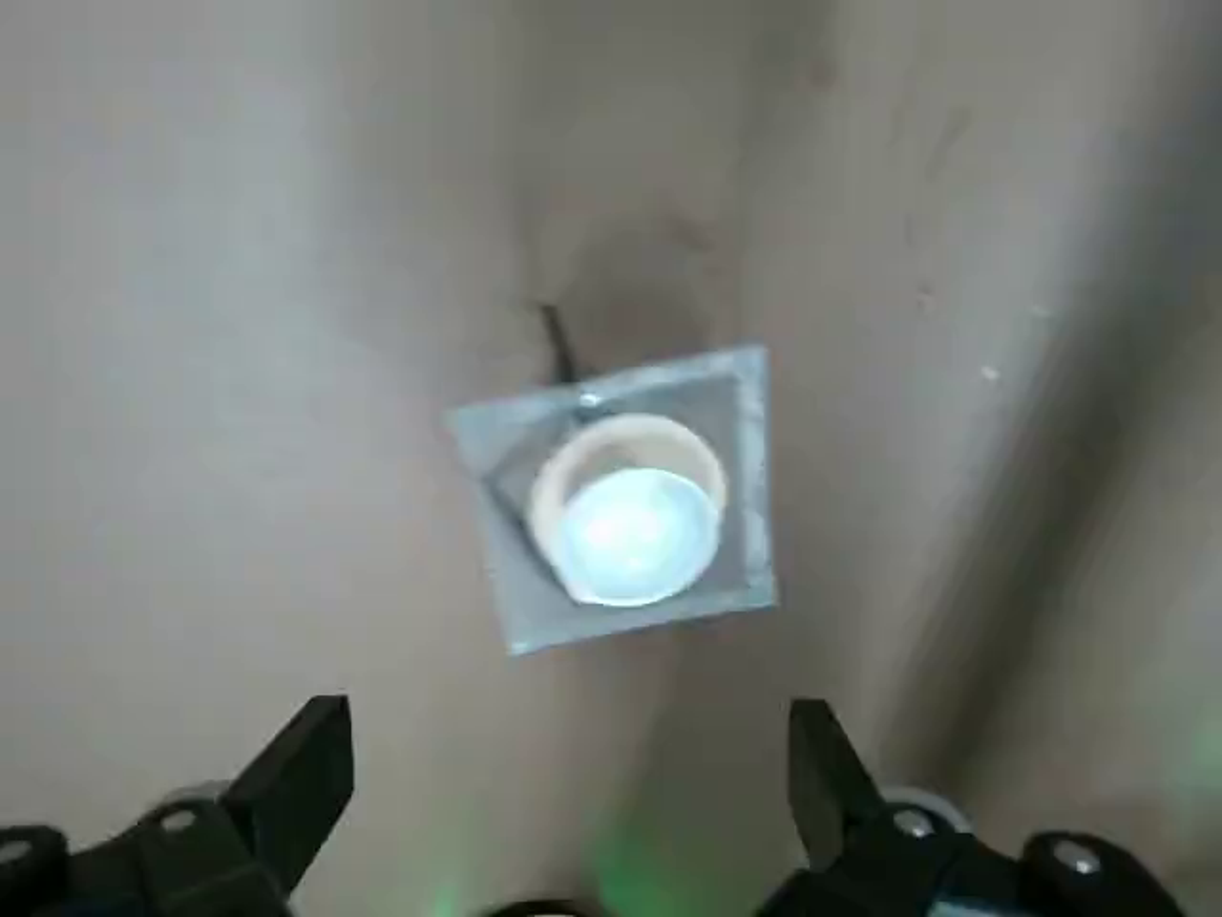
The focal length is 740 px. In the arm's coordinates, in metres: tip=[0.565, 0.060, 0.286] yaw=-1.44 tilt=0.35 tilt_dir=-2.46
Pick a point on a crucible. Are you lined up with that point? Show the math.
Crucible: pixel (627, 512)
Where the gripper would land: (524, 435)
Error right in the image ≈ 0.039 m
Error up in the image ≈ -0.033 m
Image right, in the arm's axes = (cos(yaw), sin(yaw)) = (cos(-1.44), sin(-1.44)) = (0.130, -0.991)
Image up, in the arm's axes = (-sin(yaw), cos(yaw)) = (0.991, 0.130)
Move = error right × image right + error up × image up = 0.039 × (0.130, -0.991) + (-0.033) × (0.991, 0.130) = (-0.028, -0.043) m
New position = tip + move = (0.565, 0.060) + (-0.028, -0.043) = (0.537, 0.017) m
Distance to move = √((-0.028)² + (-0.043)²) = 0.051 m
Lined up (within 0.02 m)? 0.051 ≥ 0.02, so no
